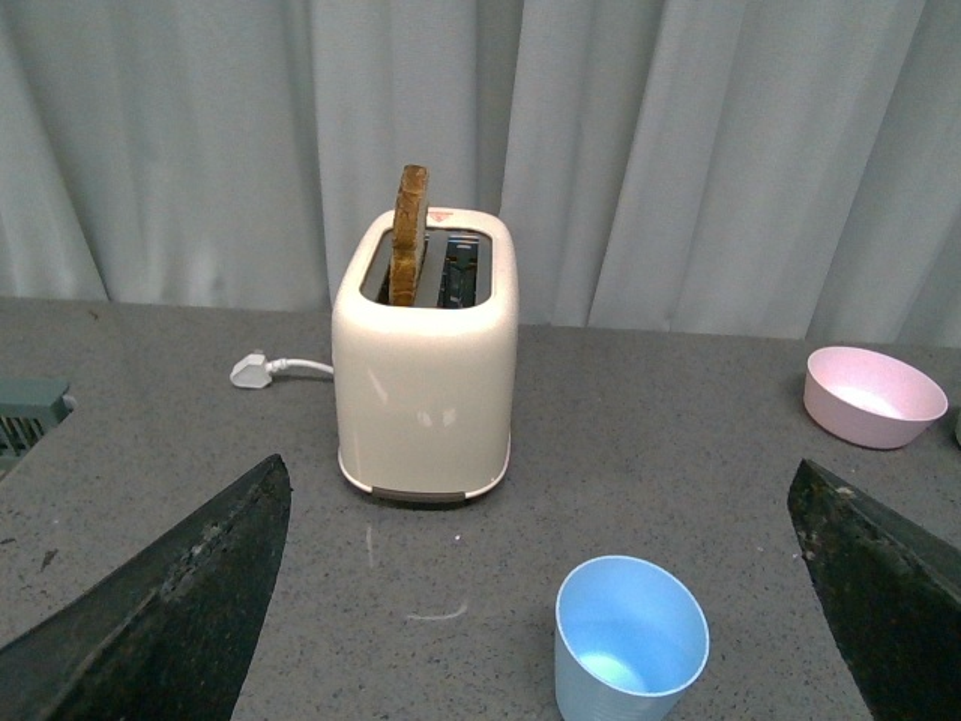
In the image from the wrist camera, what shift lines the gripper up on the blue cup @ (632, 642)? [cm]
right 8.1 and down 25.2
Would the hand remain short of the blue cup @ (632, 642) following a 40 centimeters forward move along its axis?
No
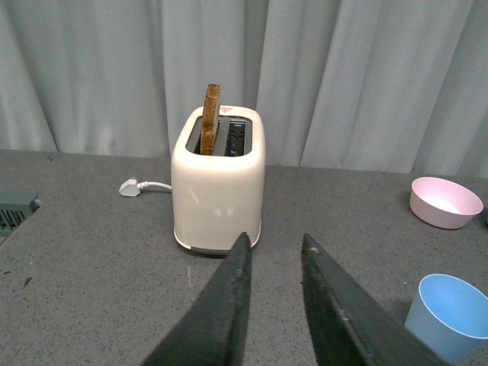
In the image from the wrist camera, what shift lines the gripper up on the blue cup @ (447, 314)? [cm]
right 23.8 and down 25.0
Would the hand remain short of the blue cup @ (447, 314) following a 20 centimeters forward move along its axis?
No
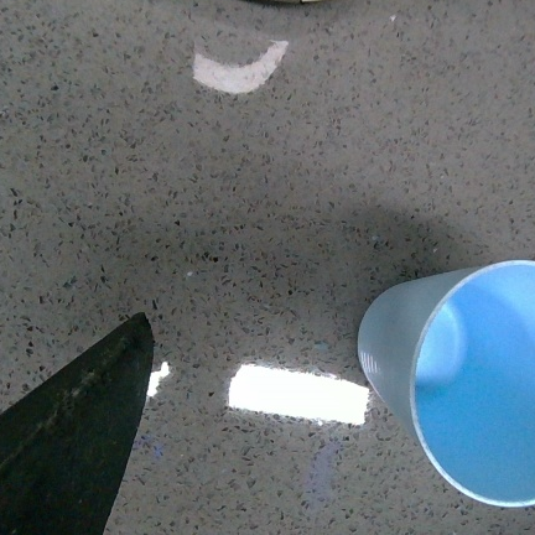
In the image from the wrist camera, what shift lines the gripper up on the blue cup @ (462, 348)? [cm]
right 6.3 and down 9.4
